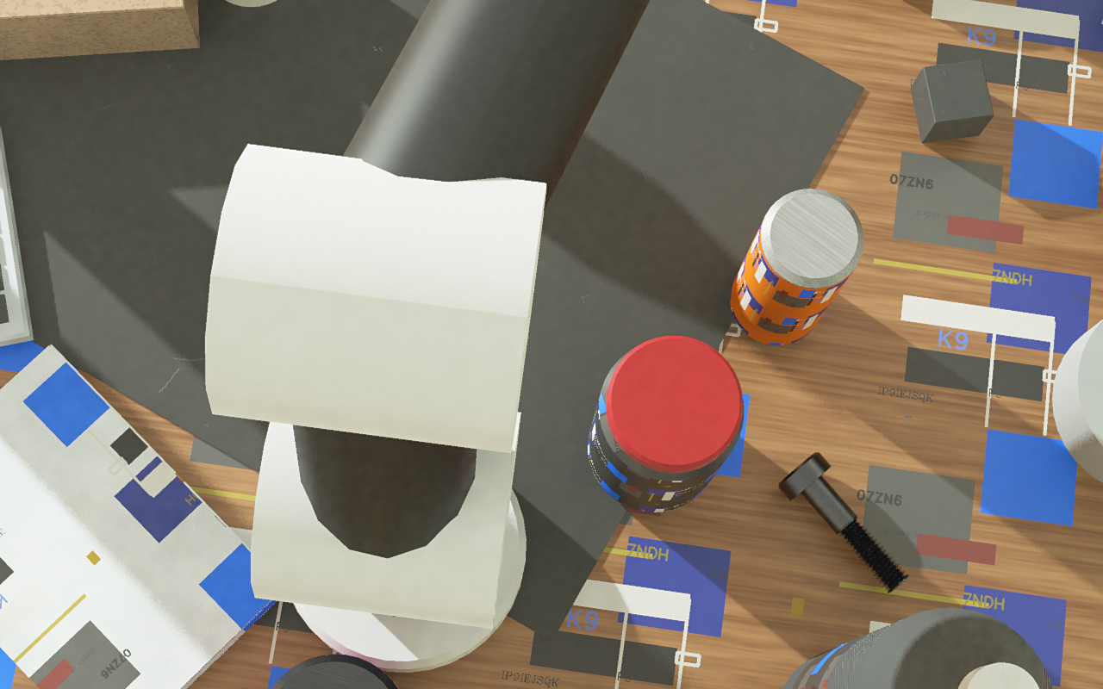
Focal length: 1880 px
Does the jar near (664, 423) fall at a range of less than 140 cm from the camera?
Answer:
Yes
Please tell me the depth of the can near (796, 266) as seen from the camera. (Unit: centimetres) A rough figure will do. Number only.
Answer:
95
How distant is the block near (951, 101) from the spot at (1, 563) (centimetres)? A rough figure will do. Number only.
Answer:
59
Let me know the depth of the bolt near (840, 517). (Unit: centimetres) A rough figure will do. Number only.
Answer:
104
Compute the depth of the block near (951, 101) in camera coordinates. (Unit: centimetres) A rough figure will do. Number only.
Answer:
108
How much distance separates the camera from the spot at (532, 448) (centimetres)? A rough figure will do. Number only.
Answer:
106
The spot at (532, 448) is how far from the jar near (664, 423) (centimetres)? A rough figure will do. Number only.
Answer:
15
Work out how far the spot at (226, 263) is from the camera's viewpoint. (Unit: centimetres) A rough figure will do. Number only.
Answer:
64
